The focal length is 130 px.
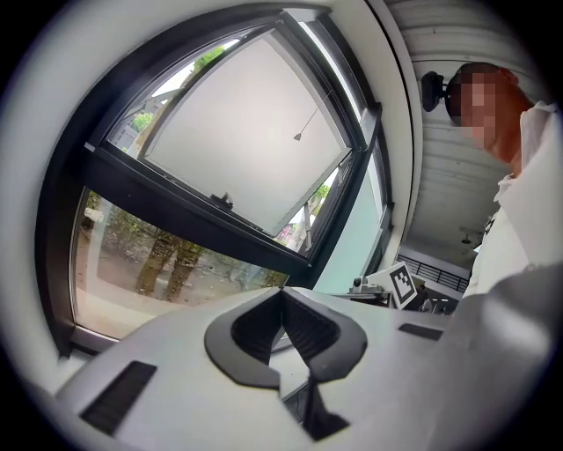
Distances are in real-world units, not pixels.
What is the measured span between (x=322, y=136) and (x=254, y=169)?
0.437 meters

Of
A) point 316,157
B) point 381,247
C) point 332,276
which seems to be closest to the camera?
point 316,157

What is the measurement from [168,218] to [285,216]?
2.196 ft

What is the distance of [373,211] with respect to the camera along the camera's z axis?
1.378 meters

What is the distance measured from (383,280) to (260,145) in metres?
0.655

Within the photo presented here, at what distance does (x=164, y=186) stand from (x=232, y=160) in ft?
1.257

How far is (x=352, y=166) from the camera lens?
697mm

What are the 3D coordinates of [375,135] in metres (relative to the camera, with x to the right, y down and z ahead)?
(0.696, -0.652, 0.741)

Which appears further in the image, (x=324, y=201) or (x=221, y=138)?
(x=324, y=201)

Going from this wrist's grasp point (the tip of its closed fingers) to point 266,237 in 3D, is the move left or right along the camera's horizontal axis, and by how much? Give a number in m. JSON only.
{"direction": "left", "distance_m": 0.051}

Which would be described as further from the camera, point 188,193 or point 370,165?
point 370,165

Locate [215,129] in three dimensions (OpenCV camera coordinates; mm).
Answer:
(-264, -394, 449)

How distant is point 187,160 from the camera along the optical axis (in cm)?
46.5

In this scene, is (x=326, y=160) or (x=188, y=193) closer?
(x=188, y=193)

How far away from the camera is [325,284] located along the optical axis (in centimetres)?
107.8

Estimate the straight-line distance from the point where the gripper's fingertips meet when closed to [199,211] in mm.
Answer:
266

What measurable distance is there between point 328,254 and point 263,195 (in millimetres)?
461

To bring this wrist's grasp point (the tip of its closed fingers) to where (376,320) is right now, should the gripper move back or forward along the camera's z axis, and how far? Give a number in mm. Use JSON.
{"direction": "back", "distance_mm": 64}

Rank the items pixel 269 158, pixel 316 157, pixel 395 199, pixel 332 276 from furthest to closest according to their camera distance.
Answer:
pixel 395 199 > pixel 332 276 > pixel 316 157 > pixel 269 158

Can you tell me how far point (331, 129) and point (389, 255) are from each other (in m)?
2.944

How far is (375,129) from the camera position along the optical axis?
73.4cm

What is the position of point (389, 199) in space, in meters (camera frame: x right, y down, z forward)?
(1.860, -0.422, 1.873)

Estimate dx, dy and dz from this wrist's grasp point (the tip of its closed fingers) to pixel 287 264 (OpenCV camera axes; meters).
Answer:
(0.022, 0.112, 0.419)

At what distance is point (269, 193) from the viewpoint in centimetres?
71.9

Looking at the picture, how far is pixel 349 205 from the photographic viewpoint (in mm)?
671

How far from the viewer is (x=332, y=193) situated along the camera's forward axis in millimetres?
728

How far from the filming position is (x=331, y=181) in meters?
0.781
